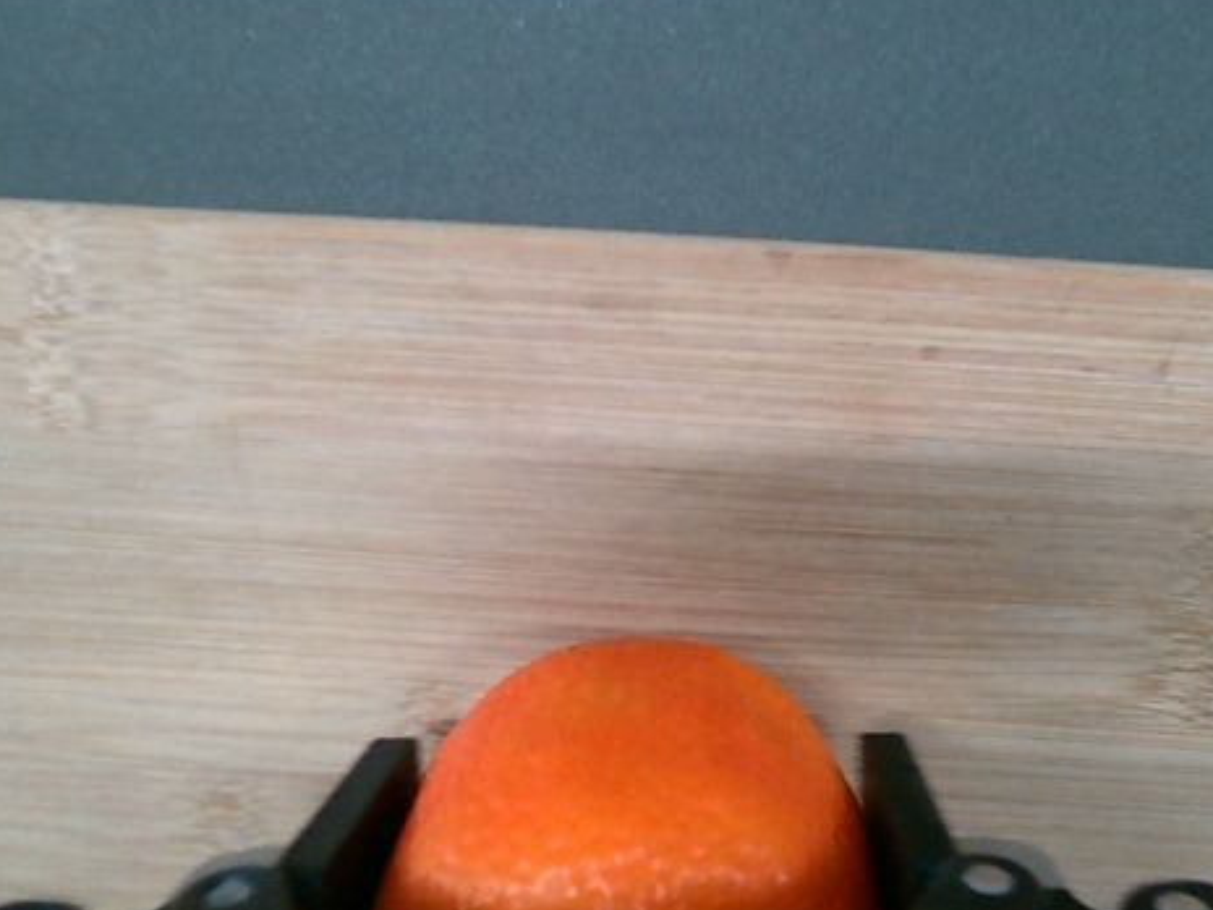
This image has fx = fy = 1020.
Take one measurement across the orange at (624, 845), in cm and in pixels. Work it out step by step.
Physical span ≈ 5.7 cm
Edges: (398, 845), (864, 845)
Span in pixels = 864 − 398 = 466 px
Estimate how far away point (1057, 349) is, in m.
0.153
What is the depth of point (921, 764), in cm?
16.6
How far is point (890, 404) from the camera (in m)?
0.155
